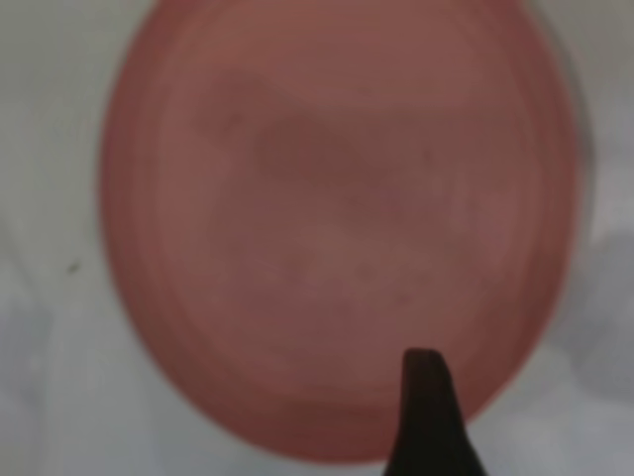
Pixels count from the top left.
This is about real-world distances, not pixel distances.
(1) need distance the spot at column 468, row 322 to the spot at column 291, row 418
Reply in plain English.
Solution: 3.6 inches or so.
(2) The spot at column 442, row 439: less than 1.9 inches from camera? Answer yes or no.
Solution: no
(3) The spot at column 285, row 338 is how far from the camera? Reply in plain English.
Solution: Depth: 10.3 inches.
(4) Tell me the distance from the viewpoint to the spot at column 400, row 312. Reply in plain English.
Solution: That's 9.2 inches.
(5) Would you say the spot at column 291, row 418 or the spot at column 468, row 322 is farther from the camera? Reply in plain English.
Solution: The more distant is the spot at column 291, row 418.
(6) Please estimate how far the spot at column 442, row 439 lies from the spot at column 400, row 312. Reply in plain English.
Solution: approx 5.7 inches
